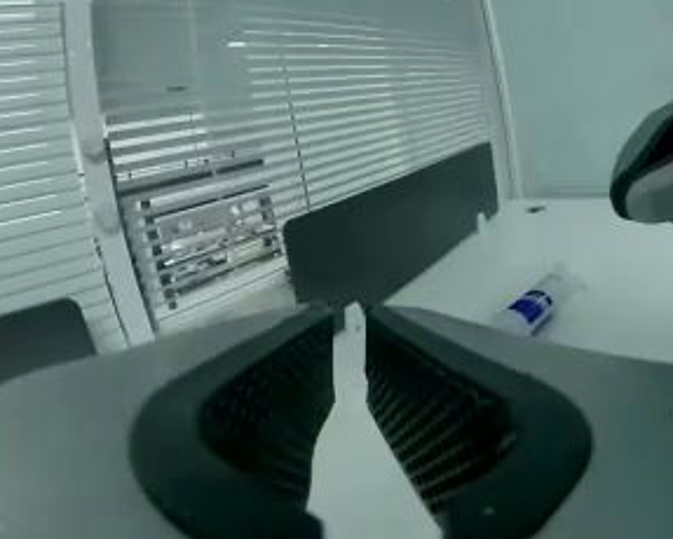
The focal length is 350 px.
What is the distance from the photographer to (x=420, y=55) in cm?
76.3

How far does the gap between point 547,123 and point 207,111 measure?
43.70 inches

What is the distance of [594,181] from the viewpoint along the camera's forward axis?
1008 mm

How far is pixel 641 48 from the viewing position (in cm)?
69.9

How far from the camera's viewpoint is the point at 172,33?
15.69 inches

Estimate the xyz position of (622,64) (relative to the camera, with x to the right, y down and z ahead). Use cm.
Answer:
(88.8, -54.6, 76.4)

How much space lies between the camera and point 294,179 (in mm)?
596

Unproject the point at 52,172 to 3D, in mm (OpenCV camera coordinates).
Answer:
(-338, -89, 350)

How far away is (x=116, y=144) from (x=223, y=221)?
0.192m

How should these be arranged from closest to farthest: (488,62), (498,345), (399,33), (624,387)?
(624,387), (498,345), (399,33), (488,62)

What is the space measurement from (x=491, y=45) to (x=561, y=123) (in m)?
0.374

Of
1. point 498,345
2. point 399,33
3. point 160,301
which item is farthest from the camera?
point 399,33

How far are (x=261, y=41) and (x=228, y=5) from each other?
80 millimetres

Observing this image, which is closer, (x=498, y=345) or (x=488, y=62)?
(x=498, y=345)

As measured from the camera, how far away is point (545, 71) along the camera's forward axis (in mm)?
944

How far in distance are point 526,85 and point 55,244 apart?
1.330 meters

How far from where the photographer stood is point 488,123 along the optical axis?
105.0cm

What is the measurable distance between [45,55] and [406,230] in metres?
0.709

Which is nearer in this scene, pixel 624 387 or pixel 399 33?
pixel 624 387

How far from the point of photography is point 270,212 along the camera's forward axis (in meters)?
0.578

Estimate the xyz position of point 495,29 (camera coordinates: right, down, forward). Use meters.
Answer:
(0.582, -0.810, 0.978)

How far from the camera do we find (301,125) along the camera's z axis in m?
0.582

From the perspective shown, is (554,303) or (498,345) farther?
(554,303)
